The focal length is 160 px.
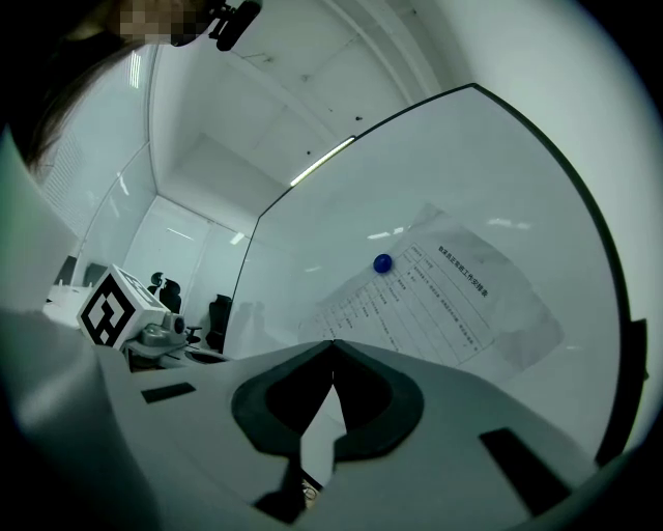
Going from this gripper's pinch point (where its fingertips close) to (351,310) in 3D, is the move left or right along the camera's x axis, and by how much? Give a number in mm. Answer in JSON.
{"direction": "right", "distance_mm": 37}

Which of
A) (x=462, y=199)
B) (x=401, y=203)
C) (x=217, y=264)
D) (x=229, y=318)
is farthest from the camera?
(x=217, y=264)

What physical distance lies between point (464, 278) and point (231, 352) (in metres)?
0.830

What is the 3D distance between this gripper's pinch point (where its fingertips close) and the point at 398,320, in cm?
12.0

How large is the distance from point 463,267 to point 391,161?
0.908ft

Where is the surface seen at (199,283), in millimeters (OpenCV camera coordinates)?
(-2259, 327, 2175)

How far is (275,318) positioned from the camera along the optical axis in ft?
1.303

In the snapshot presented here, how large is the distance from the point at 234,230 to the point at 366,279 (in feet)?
10.528

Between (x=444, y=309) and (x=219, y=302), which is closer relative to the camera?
(x=444, y=309)

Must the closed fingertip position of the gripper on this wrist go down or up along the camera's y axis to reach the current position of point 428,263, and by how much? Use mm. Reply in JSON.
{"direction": "up", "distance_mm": 54}

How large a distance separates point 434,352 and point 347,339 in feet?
0.405

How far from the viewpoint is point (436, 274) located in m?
0.171

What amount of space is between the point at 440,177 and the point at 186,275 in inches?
126.39

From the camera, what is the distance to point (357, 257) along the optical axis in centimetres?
27.3

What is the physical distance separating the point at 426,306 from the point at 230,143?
3.757m

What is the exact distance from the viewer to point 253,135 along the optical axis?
2111mm

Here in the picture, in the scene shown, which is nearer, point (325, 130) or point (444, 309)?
point (444, 309)

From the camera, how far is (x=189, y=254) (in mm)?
2122

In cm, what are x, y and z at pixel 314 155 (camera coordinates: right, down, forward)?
(-33.0, -195.0, 245.9)

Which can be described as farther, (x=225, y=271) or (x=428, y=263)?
(x=225, y=271)

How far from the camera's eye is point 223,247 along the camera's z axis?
2.553 meters

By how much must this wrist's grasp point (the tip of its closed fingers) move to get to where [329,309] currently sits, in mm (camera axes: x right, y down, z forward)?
(2, 28, 167)

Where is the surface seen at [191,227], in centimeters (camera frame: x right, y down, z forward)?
(-251.1, -65.0, 218.1)

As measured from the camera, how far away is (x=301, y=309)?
1.081ft

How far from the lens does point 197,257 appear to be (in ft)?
7.262

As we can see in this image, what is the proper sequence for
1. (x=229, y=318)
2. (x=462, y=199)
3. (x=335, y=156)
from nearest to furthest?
(x=462, y=199)
(x=335, y=156)
(x=229, y=318)

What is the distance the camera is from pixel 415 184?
23.6cm
